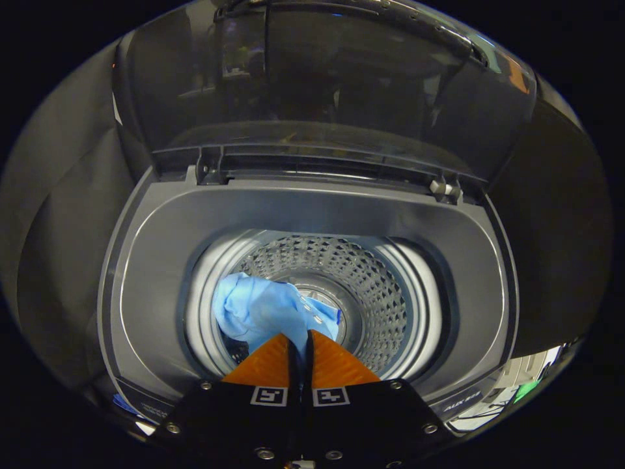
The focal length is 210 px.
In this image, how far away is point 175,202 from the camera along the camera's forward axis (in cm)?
14.2

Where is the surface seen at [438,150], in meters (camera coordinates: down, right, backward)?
(-0.089, 0.115, -0.155)

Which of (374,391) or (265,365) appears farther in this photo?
(265,365)

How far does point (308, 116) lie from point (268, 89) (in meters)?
0.040

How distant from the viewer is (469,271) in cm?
17.8

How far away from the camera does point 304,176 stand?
0.178m

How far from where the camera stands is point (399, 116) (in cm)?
13.1

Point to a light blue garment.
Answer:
(259, 309)

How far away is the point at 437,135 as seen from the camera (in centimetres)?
14.1

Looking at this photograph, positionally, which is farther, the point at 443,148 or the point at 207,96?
the point at 443,148

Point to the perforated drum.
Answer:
(366,293)

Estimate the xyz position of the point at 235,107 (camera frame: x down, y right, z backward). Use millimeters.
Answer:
(-110, -56, -125)

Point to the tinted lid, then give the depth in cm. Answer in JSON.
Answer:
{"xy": [333, 85], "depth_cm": 11.1}

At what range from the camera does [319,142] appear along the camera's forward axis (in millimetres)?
158

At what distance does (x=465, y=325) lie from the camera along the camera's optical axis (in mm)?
158

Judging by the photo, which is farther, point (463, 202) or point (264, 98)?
point (463, 202)

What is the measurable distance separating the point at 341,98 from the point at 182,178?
155 millimetres

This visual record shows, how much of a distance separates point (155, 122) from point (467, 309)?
1.187 feet

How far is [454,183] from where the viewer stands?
0.177 meters

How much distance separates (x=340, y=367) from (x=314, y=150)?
174mm
